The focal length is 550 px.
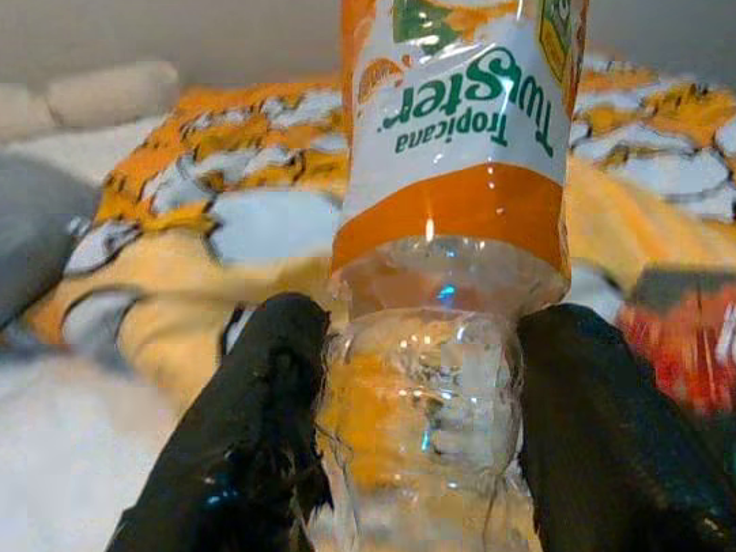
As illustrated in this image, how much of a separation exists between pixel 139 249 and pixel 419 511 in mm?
331

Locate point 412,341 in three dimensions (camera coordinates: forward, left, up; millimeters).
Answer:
(87, -7, -11)

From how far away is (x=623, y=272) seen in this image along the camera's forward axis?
1.083 feet

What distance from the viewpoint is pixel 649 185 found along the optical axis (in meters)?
0.505

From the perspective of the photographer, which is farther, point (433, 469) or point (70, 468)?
point (70, 468)

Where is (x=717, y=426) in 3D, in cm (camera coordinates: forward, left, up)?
(23.7, -15.3, -6.6)

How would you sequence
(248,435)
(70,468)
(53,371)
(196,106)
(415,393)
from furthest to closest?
(196,106) → (53,371) → (70,468) → (415,393) → (248,435)

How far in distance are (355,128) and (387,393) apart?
2.15 inches

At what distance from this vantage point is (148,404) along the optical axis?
36.7cm

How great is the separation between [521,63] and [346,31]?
0.139ft

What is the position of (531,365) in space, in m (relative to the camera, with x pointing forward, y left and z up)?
(0.088, -0.026, -0.014)

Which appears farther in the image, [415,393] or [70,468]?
[70,468]

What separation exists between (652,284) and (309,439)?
11.60 inches

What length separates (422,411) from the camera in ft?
0.278

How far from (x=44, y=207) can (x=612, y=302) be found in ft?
1.321

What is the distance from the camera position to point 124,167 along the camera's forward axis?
0.790 m

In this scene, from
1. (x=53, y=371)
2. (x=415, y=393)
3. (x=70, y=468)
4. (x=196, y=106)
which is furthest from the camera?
(x=196, y=106)

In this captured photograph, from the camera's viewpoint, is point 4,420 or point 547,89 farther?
point 4,420

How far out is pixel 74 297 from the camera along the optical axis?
38.1cm

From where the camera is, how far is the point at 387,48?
10.6 cm

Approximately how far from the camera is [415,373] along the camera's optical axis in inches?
3.38

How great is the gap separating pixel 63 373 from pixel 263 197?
201 millimetres

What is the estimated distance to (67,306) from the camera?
38.3 cm
